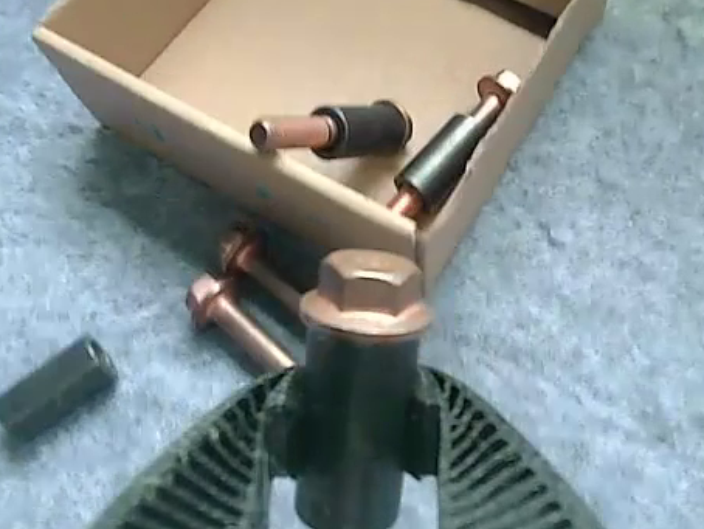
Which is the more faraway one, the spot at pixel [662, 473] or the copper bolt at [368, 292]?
The spot at pixel [662, 473]
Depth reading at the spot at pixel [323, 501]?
~4.5 inches
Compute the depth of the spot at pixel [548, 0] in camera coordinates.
~10.6 inches
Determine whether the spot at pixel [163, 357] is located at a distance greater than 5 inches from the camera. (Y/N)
Y
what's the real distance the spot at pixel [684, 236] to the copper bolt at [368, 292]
~6.8 inches
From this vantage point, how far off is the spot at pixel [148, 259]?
~10.2 inches
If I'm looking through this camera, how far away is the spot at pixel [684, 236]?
~9.3 inches
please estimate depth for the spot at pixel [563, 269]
~9.4 inches
